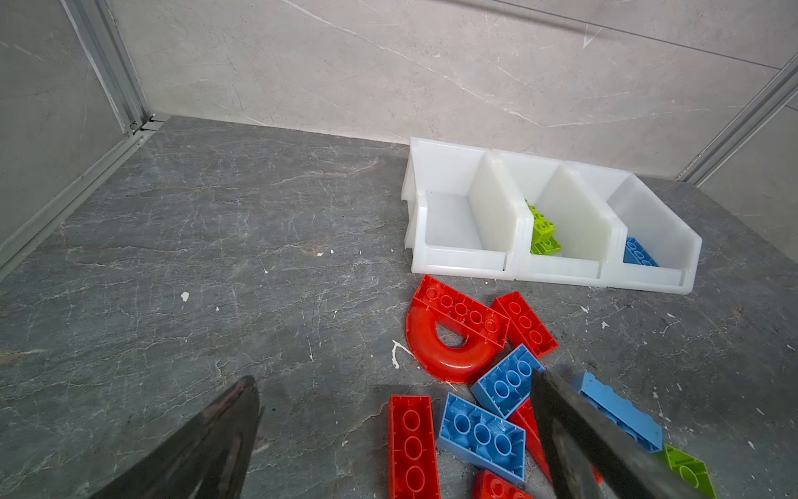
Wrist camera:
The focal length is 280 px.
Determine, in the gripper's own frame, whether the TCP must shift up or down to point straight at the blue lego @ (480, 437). It's down.
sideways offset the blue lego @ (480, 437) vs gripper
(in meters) My estimate is 0.064 m to the right.
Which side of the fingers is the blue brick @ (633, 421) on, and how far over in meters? Maybe 0.192 m to the right.
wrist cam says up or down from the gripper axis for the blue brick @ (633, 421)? Direction: down.
